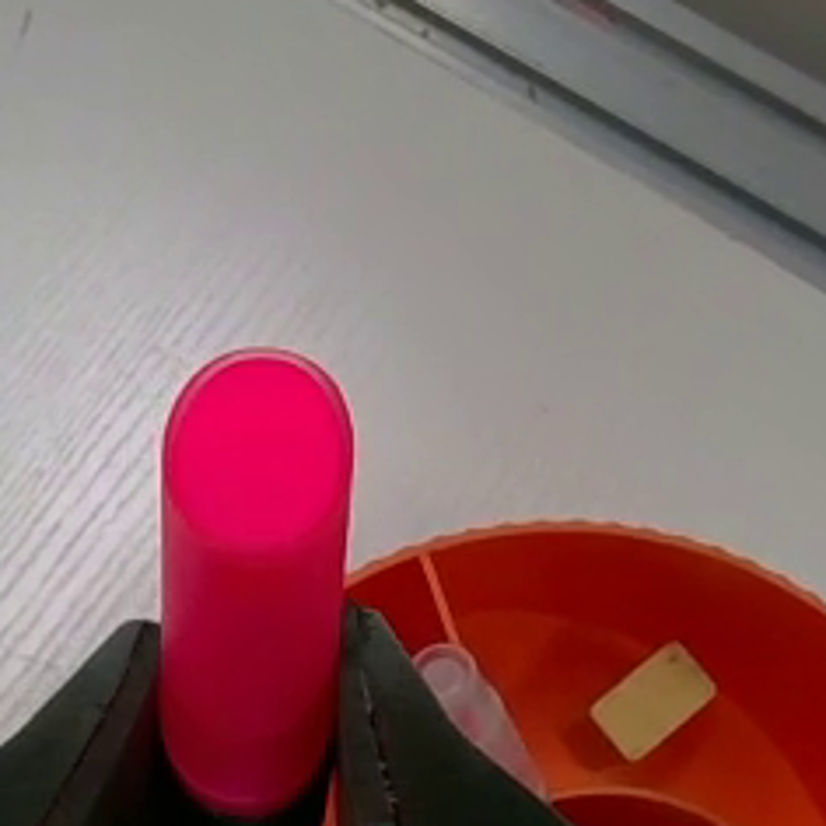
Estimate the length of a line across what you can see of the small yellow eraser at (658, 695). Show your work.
True size ≈ 2.2 cm
Edges: (607, 740), (697, 663)
Size in the image = √((697 - 607)² + (740 - 663)²) = 118 px
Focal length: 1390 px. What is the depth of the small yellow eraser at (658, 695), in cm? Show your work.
Distance = focal length · true size / size in the image = 1390 · 2.2 / 118 = 25.9 cm
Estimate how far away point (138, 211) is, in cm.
34.5
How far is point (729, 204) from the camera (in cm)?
37.1
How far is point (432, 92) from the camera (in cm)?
35.4
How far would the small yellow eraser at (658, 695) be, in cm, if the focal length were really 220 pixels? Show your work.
Distance = focal length · true size / size in the image = 220 · 2.2 / 118 = 4.1 cm
